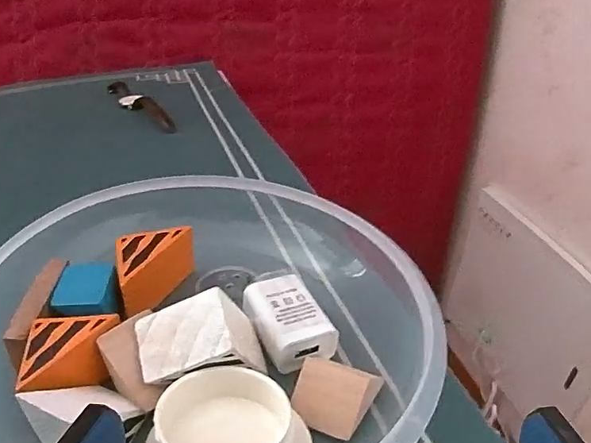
Query: When the white block near column 201, row 329 is moved to the pale block near column 333, row 397, does it go right or left in the photo?
(a) right
(b) left
Result: a
Query: Is the pale block near column 333, row 397 too wide to fit in the gripper, which opens to 60 mm?
(a) Yes
(b) No
Result: b
Query: For moving the bowl near column 254, row 229 to the pale block near column 333, row 397, state the direction in the image: up or down.
(a) up
(b) down
Result: b
